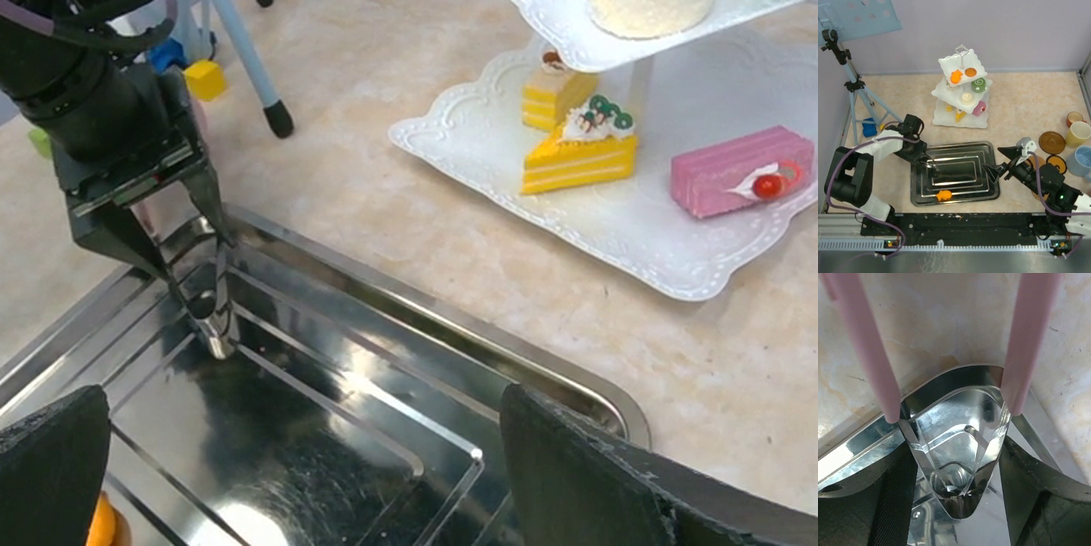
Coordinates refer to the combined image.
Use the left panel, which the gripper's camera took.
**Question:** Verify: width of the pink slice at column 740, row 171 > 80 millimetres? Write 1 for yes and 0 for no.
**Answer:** 0

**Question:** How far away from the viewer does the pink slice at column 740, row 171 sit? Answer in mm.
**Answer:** 373 millimetres

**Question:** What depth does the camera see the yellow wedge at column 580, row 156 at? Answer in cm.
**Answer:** 41.9 centimetres

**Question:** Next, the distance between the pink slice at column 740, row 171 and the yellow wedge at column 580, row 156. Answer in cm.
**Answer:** 8.9 centimetres

